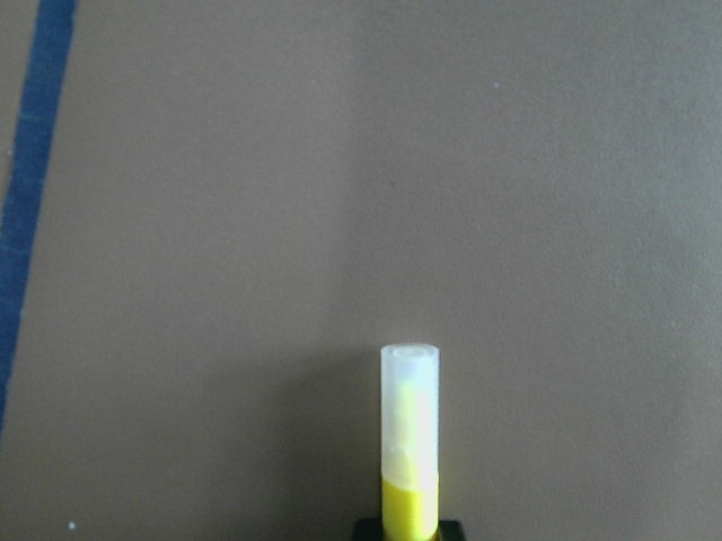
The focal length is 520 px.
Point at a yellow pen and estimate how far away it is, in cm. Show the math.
Location: (410, 365)
Endpoints: (381, 442), (437, 442)
Apparent size = 437 − 381 = 56 px
Real size ≈ 1.5 cm
Depth = focal length × real size / apparent size = 520 × 1.5 / 56 = 13.9 cm
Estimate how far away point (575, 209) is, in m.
0.143
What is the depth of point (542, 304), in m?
0.146
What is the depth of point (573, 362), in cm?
14.8
